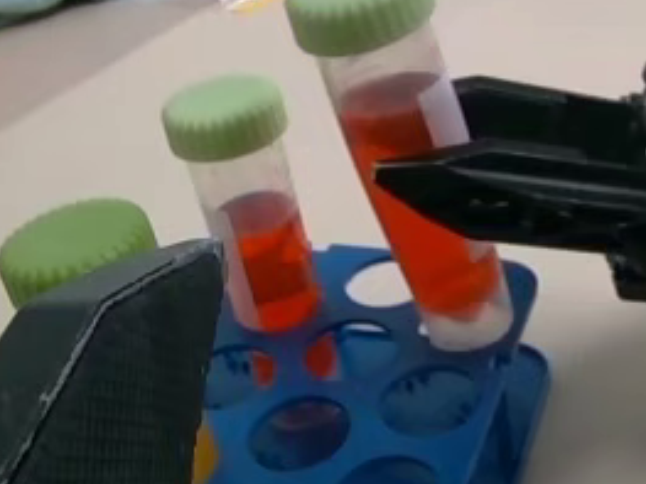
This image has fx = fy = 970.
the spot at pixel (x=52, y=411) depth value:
7.0 centimetres
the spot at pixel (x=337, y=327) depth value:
30.6 centimetres
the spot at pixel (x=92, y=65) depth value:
68.0 centimetres
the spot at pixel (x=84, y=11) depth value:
78.8 centimetres
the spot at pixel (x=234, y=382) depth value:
30.3 centimetres
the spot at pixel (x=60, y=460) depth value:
7.1 centimetres
